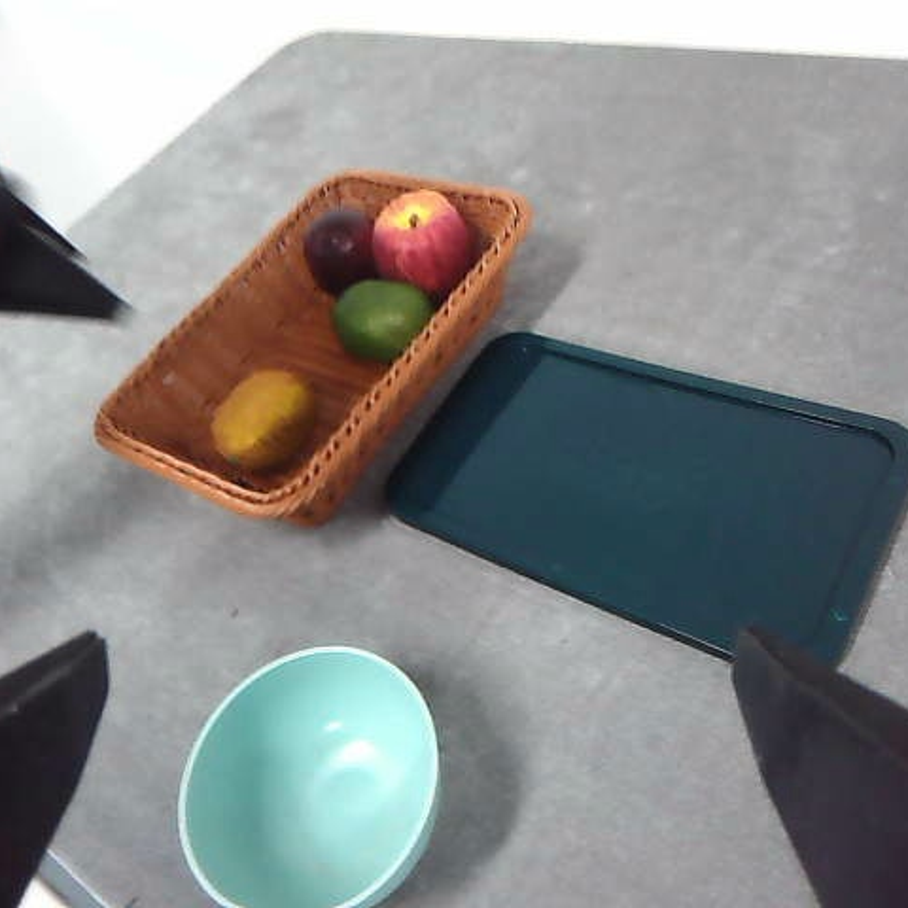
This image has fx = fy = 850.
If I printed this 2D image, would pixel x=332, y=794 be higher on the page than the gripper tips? No.
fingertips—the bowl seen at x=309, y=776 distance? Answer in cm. 33.5 cm.
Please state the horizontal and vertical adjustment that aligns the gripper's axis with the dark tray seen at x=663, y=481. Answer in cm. Right 13.6 cm / down 11.7 cm.
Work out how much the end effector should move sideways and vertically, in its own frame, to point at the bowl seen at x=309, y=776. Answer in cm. Left 5.6 cm / down 23.3 cm.
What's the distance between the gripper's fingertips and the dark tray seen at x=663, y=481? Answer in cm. 38.2 cm.
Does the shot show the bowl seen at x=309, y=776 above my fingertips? No.
